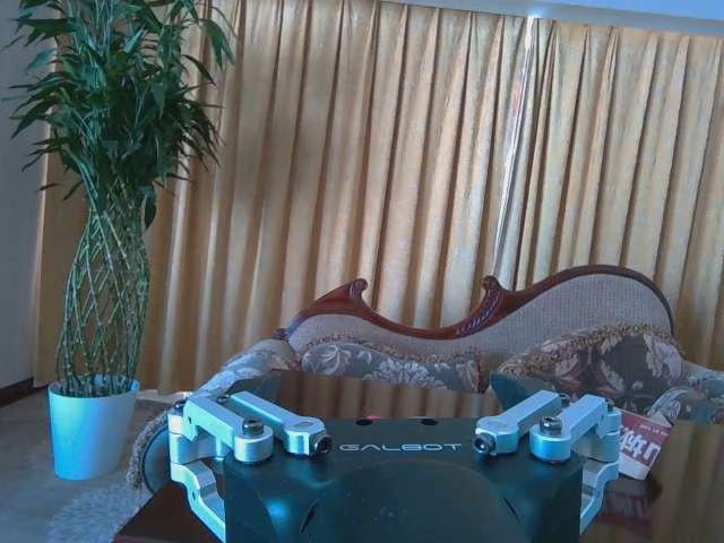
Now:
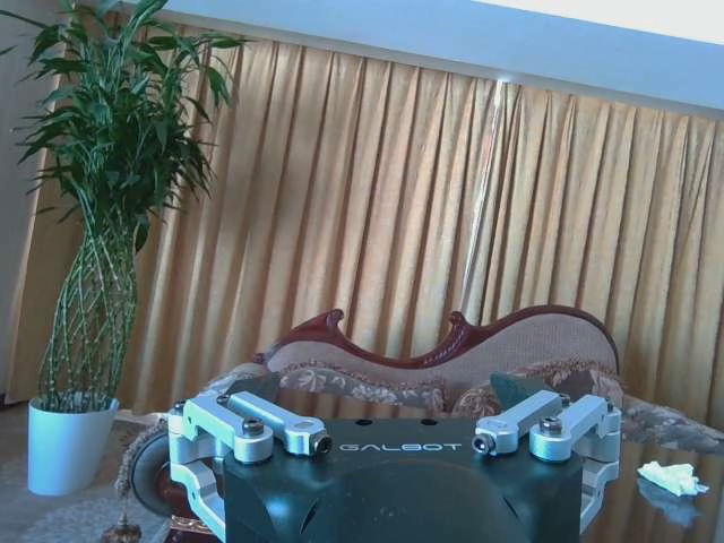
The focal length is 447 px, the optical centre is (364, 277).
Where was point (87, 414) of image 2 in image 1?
[107, 398]
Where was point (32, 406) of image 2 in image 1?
[51, 391]
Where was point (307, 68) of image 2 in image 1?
[315, 18]
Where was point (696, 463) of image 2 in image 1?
out of view
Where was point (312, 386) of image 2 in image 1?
[337, 362]
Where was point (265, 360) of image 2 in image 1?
[286, 335]
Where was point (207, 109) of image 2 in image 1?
[210, 68]
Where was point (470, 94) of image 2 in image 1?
[497, 35]
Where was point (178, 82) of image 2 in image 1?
[175, 38]
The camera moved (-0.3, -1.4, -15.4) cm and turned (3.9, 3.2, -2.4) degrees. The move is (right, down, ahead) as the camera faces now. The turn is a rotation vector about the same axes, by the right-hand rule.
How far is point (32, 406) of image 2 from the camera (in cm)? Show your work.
Same point in image 1: (51, 391)
Lens distortion: small
Corrected for the turn = (51, 391) rotated by (-3.9, -3.2, 2.4) degrees = (0, 415)
Disparity in x = 0 - 32 = -32 px
Pixels from centre = 0 - 364 = -364 px
Depth = (focal length * move right - pixels from centre * move ahead) / disparity = (447 * (-0.3) - (-364) * (-15.4)) / (-32) = (-134.1 - 5605.6) / (-32) = -5739.7 / (-32) = 179.4 cm
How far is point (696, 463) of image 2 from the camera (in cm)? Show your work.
Same point in image 1: out of view, so can't triangulate
Depth: about 82.6 cm
